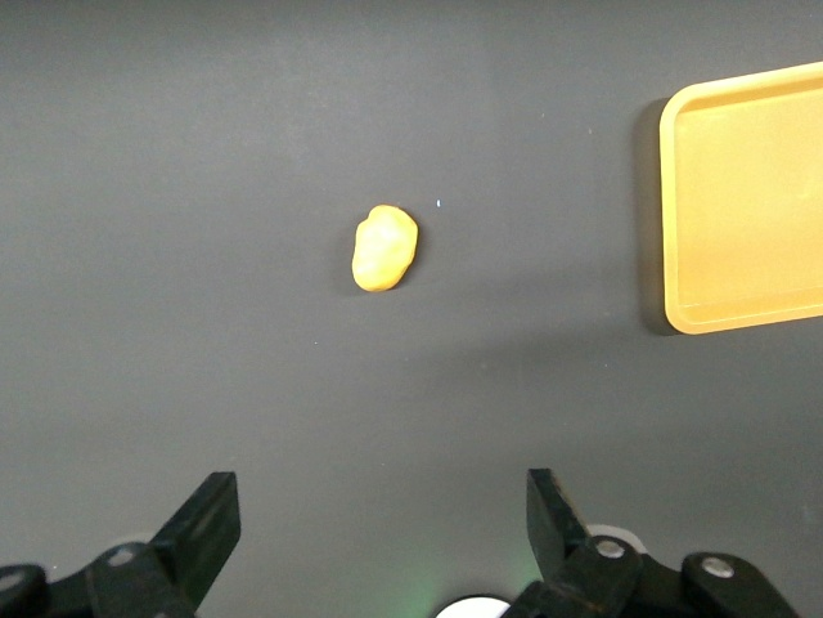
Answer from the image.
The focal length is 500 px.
Q: I want to know the distance between the gripper fingertips and the lumpy yellow potato. Use centimetres.
A: 38.5 centimetres.
